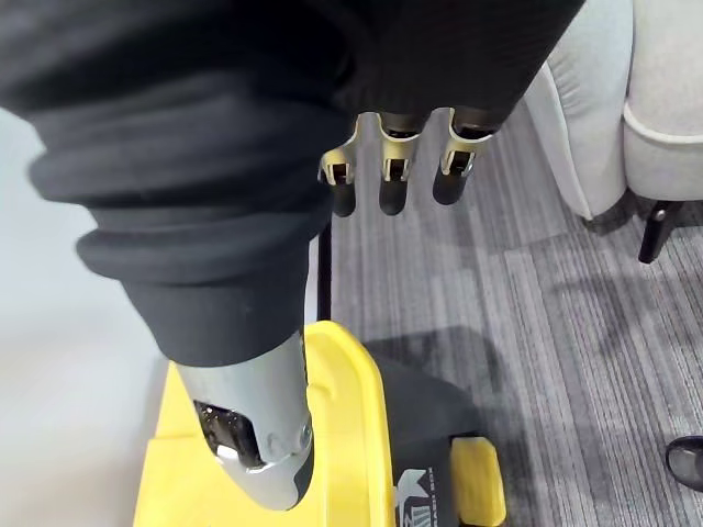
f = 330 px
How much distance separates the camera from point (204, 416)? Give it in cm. About 6.0 cm from the camera.
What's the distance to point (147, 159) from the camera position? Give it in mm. Depth: 43 mm.
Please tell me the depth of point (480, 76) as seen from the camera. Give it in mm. 64 mm, roughly.
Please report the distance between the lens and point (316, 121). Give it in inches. Roughly 2.0 in.
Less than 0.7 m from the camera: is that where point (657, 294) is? yes
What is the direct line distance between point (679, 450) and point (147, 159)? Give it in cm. I get 66.1 cm.
